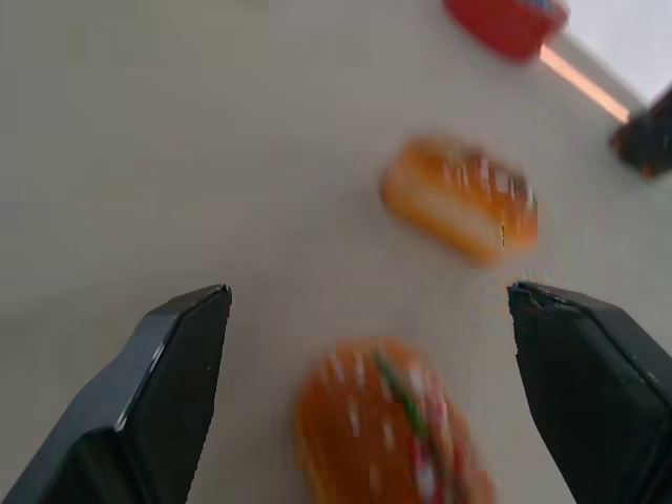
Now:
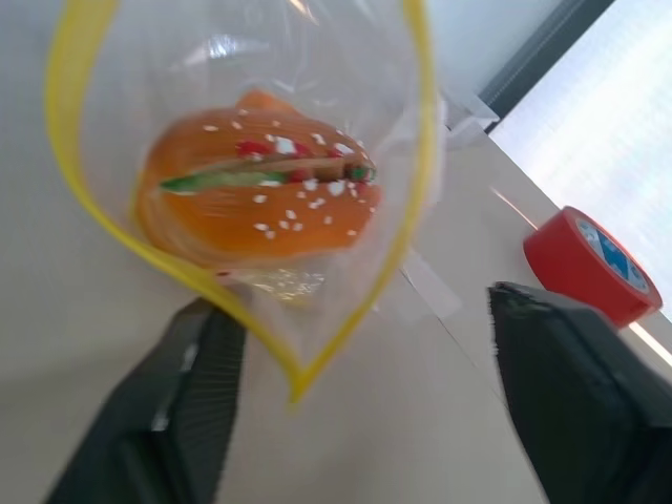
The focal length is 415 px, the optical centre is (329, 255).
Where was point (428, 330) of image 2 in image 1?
[313, 56]
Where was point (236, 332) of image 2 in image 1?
on the gripper
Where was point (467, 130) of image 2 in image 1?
out of view
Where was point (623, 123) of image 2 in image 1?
out of view
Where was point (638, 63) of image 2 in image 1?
out of view
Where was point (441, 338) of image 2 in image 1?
[325, 62]
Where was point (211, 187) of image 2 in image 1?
out of view
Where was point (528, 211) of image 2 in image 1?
out of view
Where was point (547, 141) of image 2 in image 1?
out of view
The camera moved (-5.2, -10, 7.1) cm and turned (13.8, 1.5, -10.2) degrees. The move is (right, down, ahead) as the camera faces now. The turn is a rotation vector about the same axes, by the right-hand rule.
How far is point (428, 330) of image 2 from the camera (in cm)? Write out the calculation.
Match in image 1: (313, 56)
Lens distortion: small
Without the rotation = (313, 56) rotated by (-13.8, -1.5, 10.2) degrees = (328, 167)
Shift in y = 167 - 330 = -163 px
Pixels from centre = 167 - 255 = -88 px
Depth = (focal length × move down - pixels from centre × move ahead) / shift = (415 × (-10) - (-88) × 7.1) / (-163) = (-4150 - (-624.8)) / (-163) = -3525.2 / (-163) = 21.6 cm
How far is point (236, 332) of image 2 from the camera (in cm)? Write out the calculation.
Match in image 1: it moves with the camera, so can't triangulate
Depth ≈ 8.5 cm
